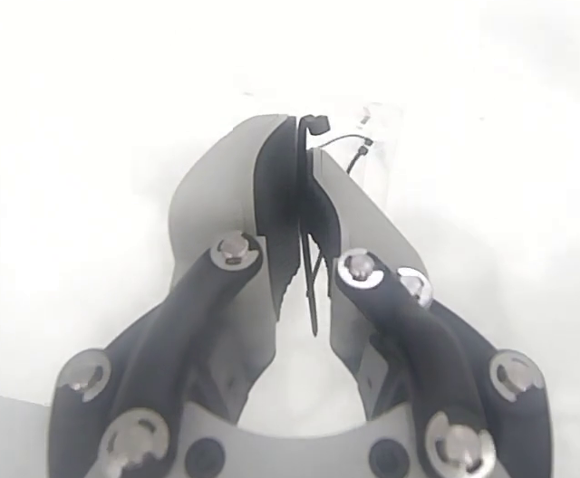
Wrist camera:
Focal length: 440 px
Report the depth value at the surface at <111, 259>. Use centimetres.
25.8 cm
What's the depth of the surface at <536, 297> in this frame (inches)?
11.3 in
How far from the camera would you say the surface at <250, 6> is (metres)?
0.239 m
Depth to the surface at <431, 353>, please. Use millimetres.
77 mm
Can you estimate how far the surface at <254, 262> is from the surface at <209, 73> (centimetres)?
18.6 cm
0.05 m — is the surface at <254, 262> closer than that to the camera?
No
